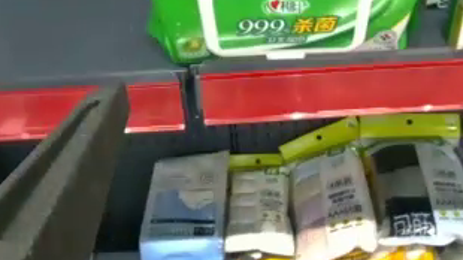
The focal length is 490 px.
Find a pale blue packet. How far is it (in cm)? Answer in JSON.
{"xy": [182, 221], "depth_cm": 72.3}
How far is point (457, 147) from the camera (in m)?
0.752
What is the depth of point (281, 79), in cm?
37.5
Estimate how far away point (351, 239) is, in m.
0.656
